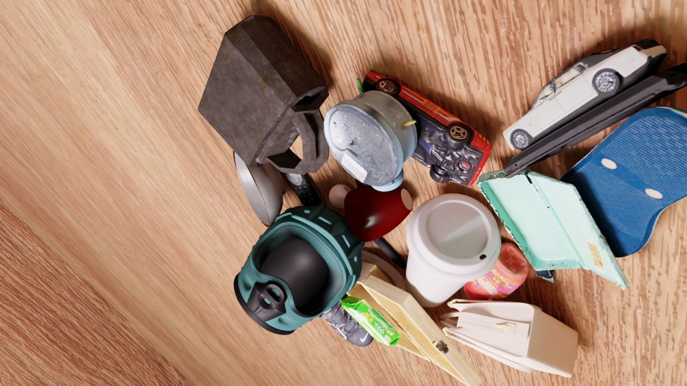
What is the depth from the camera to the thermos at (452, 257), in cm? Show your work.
Edge pixels: (440, 194), (440, 304)
True span across the view ≈ 17.0 cm
Apparent span = 304 - 194 = 110 px
Focal length ≈ 490 px
Depth = focal length × true span / apparent span = 490 × 17.0 / 110 = 75.7 cm
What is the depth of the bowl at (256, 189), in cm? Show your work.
Edge pixels: (237, 154), (265, 225)
True span across the view ≈ 13.8 cm
Apparent span = √((265 - 237)² + (225 - 154)²) = 76 px
Depth = focal length × true span / apparent span = 490 × 13.8 / 76 = 89.0 cm
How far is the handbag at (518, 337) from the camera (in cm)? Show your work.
Edge pixels: (447, 303), (575, 361)
True span across the view ≈ 23.3 cm
Apparent span = √((575 - 447)² + (361 - 303)²) = 141 px
Depth = focal length × true span / apparent span = 490 × 23.3 / 141 = 81.0 cm
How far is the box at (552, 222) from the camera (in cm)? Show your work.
Edge pixels: (480, 177), (627, 285)
True span across the view ≈ 22.8 cm
Apparent span = √((627 - 480)² + (285 - 177)²) = 182 px
Depth = focal length × true span / apparent span = 490 × 22.8 / 182 = 61.4 cm
